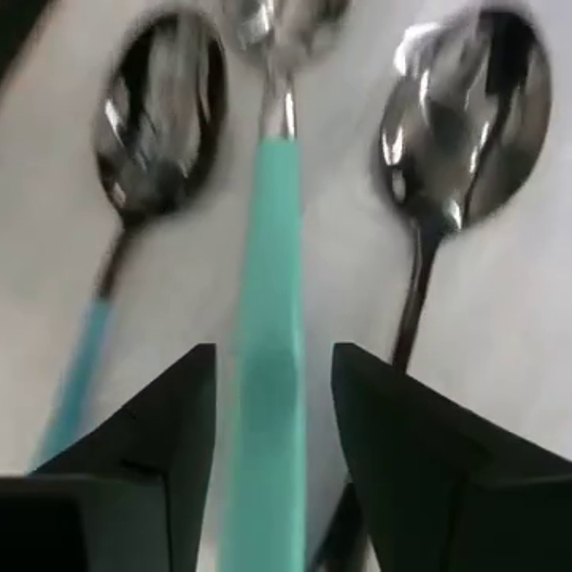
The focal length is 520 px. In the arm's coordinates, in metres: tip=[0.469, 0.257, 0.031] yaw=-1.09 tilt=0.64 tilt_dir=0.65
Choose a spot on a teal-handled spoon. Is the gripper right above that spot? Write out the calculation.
Teal-handled spoon: at (269, 302)
Where the gripper would land: (291, 375)
Offset right in the image ≈ -0.004 m
Offset up in the image ≈ 0.017 m
Image right, in the arm's axes = (cos(yaw), sin(yaw)) = (cos(-1.09), sin(-1.09)) = (0.462, -0.887)
Image up, in the arm's axes = (-sin(yaw), cos(yaw)) = (0.887, 0.462)
Move = offset right × image right + offset up × image up = -0.004 × (0.462, -0.887) + 0.017 × (0.887, 0.462) = (0.013, 0.011) m
Target = tip + move = (0.469, 0.257) + (0.013, 0.011) = (0.482, 0.268) m
Length of the move = √(0.013² + 0.011²) = 0.017 m
Lined up (within 0.02 m)? 0.017 < 0.02, so yes
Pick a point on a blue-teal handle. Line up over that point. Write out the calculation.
Blue-teal handle: at (80, 378)
Where the gripper would land: (291, 375)
Offset right in the image ≈ -0.050 m
Offset up in the image ≈ 0.000 m
Image right, in the arm's axes = (cos(yaw), sin(yaw)) = (cos(-1.09), sin(-1.09)) = (0.462, -0.887)
Image up, in the arm's axes = (-sin(yaw), cos(yaw)) = (0.887, 0.462)
Move = offset right × image right + offset up × image up = -0.050 × (0.462, -0.887) + 0.000 × (0.887, 0.462) = (-0.023, 0.044) m
Target = tip + move = (0.469, 0.257) + (-0.023, 0.044) = (0.446, 0.301) m
Length of the move = √((-0.023)² + 0.044²) = 0.050 m
Lined up before moving (within 0.02 m)? 0.050 ≥ 0.02, so no
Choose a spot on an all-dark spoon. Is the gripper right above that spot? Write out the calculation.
All-dark spoon: at (455, 143)
Where the gripper would land: (291, 375)
Offset right in the image ≈ 0.039 m
Offset up in the image ≈ 0.052 m
Image right, in the arm's axes = (cos(yaw), sin(yaw)) = (cos(-1.09), sin(-1.09)) = (0.462, -0.887)
Image up, in the arm's axes = (-sin(yaw), cos(yaw)) = (0.887, 0.462)
Move = offset right × image right + offset up × image up = 0.039 × (0.462, -0.887) + 0.052 × (0.887, 0.462) = (0.064, -0.011) m
Target = tip + move = (0.469, 0.257) + (0.064, -0.011) = (0.533, 0.246) m
Length of the move = √(0.064² + (-0.011)²) = 0.065 m
Lined up (within 0.02 m)? 0.065 ≥ 0.02, so no
